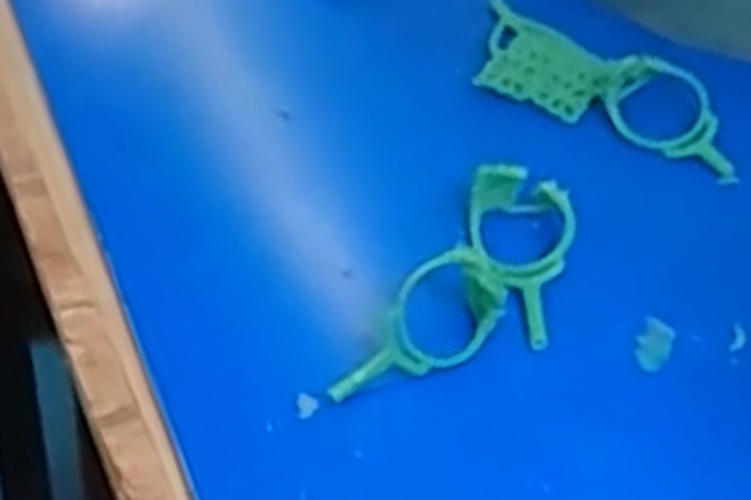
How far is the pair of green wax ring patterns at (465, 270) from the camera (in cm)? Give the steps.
Opposite edges: (505, 164), (339, 405)
Physical span ≈ 5.9 cm
Span in pixels = √((505 − 339)² + (405 − 164)²) = 293 px
Focal length ≈ 1380 px
Depth = focal length × physical span / span in pixels = 1380 × 5.9 / 293 = 27.8 cm
